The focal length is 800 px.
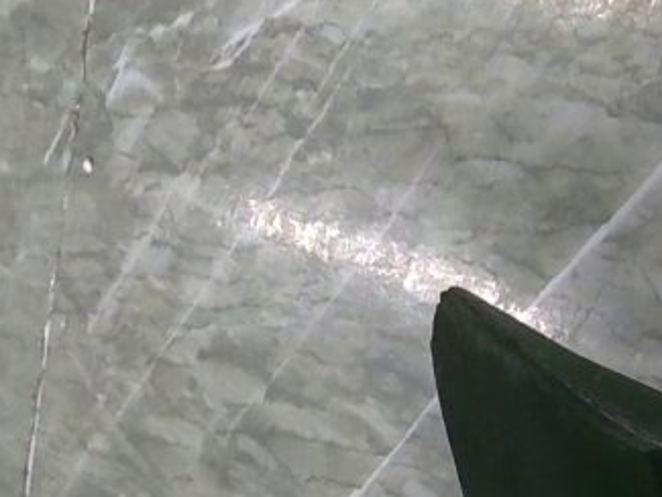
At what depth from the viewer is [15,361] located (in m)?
0.311

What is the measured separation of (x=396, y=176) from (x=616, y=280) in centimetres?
5.8

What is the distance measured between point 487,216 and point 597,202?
0.026 m

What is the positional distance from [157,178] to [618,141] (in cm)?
13.9

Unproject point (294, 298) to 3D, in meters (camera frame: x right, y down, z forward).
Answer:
(-0.011, 0.014, 0.236)

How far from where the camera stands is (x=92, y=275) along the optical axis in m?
0.279

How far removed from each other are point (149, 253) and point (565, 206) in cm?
13.4

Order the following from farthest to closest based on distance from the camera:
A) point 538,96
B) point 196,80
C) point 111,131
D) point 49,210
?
1. point 49,210
2. point 111,131
3. point 196,80
4. point 538,96

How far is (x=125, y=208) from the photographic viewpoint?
266 mm

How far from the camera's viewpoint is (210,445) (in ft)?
0.861

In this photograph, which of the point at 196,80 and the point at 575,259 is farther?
the point at 196,80

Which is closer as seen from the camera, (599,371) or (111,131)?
(599,371)

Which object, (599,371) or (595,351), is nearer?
(599,371)

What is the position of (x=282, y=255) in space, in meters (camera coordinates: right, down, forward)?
(-0.015, 0.002, 0.236)

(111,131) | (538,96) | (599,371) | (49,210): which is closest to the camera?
(599,371)

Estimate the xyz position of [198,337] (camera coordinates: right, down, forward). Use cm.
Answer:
(-4.3, 2.9, 25.8)

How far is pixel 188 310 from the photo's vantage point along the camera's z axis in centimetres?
25.8

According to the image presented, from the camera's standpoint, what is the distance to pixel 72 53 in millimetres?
268

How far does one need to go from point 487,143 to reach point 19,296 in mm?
195

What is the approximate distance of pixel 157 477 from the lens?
0.278m

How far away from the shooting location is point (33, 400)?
1.010 ft

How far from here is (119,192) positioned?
0.872 feet
